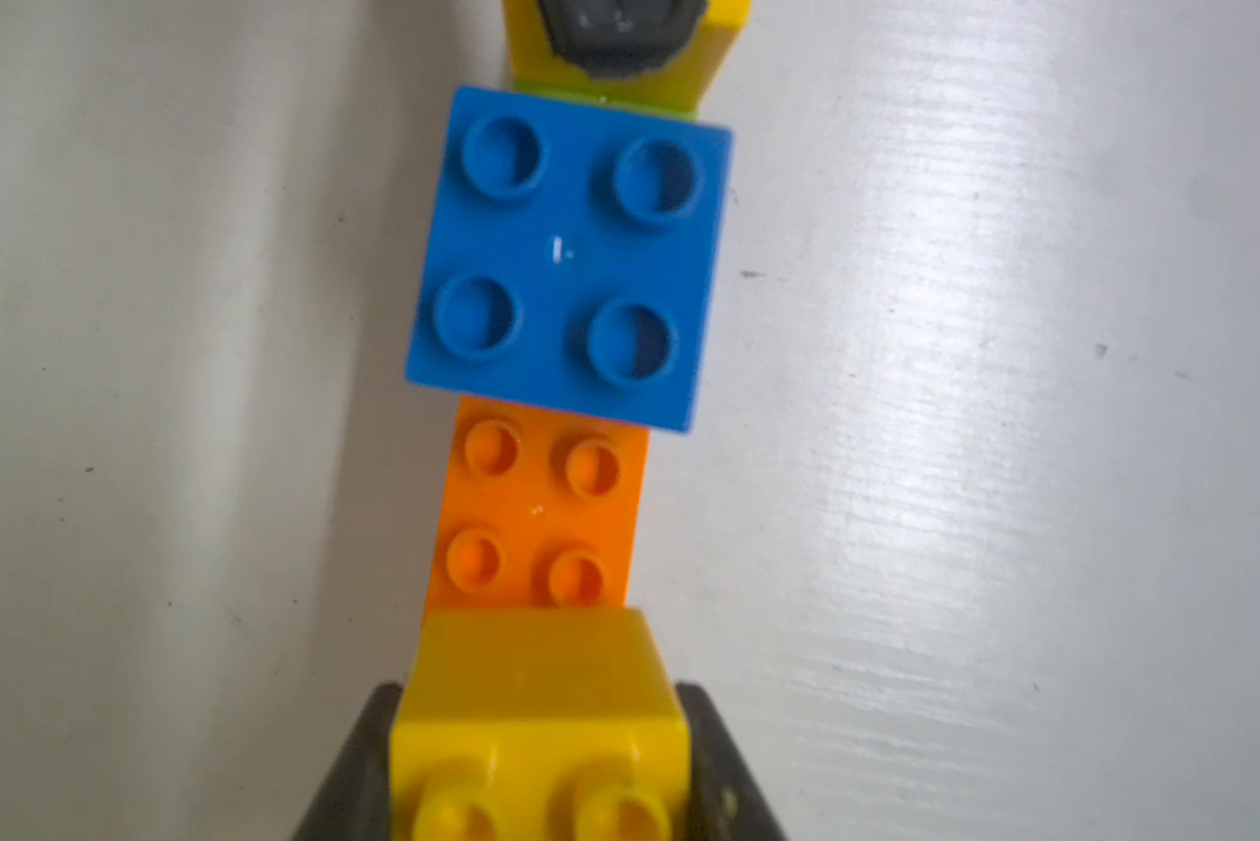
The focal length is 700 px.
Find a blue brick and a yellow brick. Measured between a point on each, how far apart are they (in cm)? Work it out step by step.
Blue brick: at (581, 194), depth ~ 9.1 cm
Yellow brick: at (540, 734), depth ~ 7.6 cm
Difference in the image plane ~ 5.8 cm
Depth difference = 9.1 - 7.6 = 1.5 cm
Total distance = sqrt(difference in the image plane**2 + depth difference**2) = sqrt(5.8**2 + 1.5**2) = 6.0 cm
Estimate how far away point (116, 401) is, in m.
0.176
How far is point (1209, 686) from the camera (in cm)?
16.0
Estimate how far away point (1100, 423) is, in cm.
16.3
